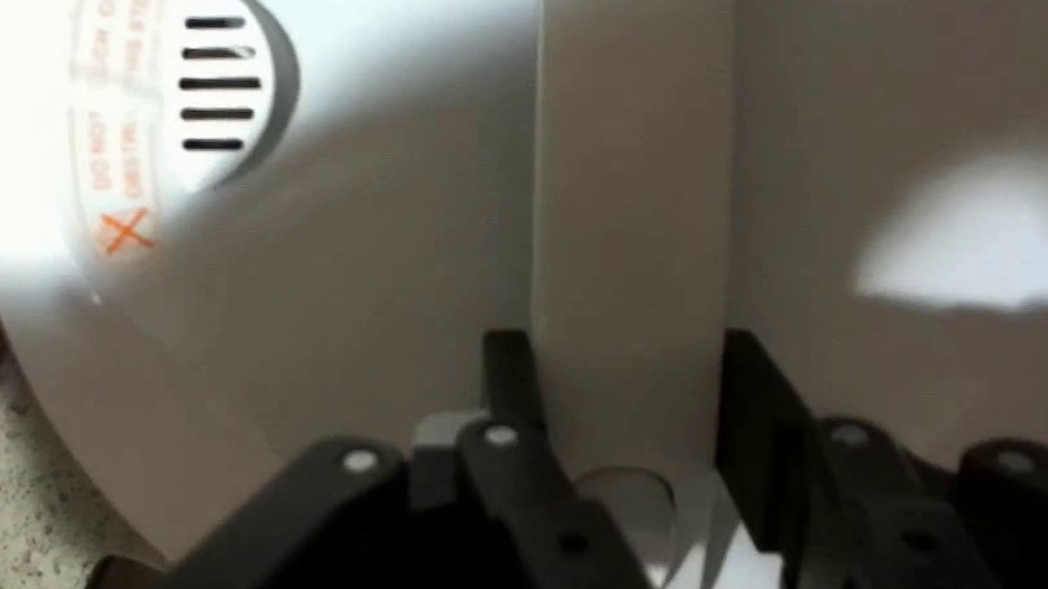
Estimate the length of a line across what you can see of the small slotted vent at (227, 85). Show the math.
Actual size ≈ 1.9 cm
Edge pixels: (173, 82), (273, 89)
Apparent size = √((273 − 173)² + (89 − 82)²) = 100 px
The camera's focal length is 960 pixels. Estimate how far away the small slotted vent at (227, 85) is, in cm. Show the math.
Distance = focal length × actual size ÷ apparent size = 960 × 1.9 ÷ 100 = 18.2 cm
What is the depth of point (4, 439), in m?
0.51
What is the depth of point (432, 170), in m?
0.19
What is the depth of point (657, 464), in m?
0.16
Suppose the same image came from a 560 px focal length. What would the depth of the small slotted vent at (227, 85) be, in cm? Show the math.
Distance = focal length × actual size ÷ apparent size = 560 × 1.9 ÷ 100 = 10.6 cm
